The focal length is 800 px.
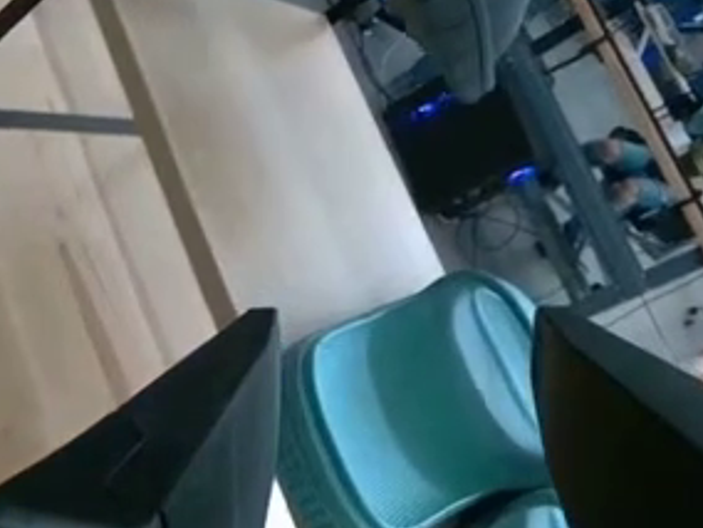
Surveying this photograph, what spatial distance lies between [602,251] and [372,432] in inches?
104.63

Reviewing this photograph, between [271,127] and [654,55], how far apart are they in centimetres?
300.3

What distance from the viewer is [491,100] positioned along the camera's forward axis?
2.932 metres

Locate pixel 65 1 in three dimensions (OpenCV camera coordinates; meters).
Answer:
(-0.196, -0.180, 0.537)

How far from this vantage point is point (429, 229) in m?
3.027

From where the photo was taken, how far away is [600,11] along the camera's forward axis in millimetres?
2994

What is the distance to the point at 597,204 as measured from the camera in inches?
110.48

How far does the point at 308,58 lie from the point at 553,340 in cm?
38.4

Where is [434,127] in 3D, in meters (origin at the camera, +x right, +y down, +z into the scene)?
(0.316, -0.521, 3.051)

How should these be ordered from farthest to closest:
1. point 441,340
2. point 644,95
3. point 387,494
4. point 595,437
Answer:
point 644,95 → point 441,340 → point 387,494 → point 595,437

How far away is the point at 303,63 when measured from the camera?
44.9cm

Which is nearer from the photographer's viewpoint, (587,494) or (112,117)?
(587,494)

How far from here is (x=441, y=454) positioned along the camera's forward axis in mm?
330

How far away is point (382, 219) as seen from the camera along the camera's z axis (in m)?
0.443

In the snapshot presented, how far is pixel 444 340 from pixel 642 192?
9.291ft

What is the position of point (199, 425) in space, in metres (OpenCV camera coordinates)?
(-0.014, 0.014, 0.073)

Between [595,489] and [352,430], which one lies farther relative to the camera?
[352,430]

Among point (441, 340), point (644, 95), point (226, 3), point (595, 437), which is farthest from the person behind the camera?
point (644, 95)

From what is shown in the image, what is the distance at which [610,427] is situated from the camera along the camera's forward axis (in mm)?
84

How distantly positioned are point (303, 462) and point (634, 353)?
7.92 inches

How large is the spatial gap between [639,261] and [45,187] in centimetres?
265.9

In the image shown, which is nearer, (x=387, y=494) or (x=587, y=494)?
(x=587, y=494)

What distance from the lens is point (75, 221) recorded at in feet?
1.521
